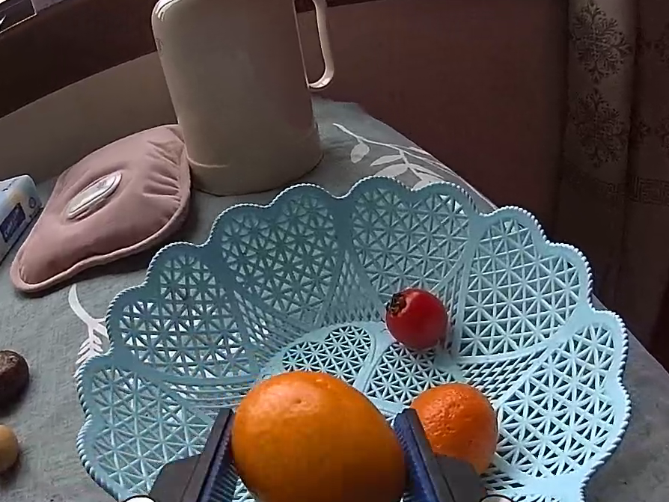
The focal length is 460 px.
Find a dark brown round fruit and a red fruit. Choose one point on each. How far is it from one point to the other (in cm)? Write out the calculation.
Dark brown round fruit: pixel (1, 378), depth ≈ 23.8 cm
Red fruit: pixel (416, 318), depth ≈ 21.1 cm
Offset in the image plane ≈ 24.7 cm
Depth offset = 23.8 - 21.1 = 2.7 cm
Straight-line distance = √(offset in the image plane² + depth offset²) = √(24.7² + 2.7²) = 24.8 cm
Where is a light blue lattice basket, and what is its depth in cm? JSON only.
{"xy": [291, 280], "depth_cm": 25.4}
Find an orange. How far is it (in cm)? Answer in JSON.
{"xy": [316, 452], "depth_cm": 9.4}
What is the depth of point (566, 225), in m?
0.86
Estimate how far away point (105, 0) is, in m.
0.45
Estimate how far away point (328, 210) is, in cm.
25.2
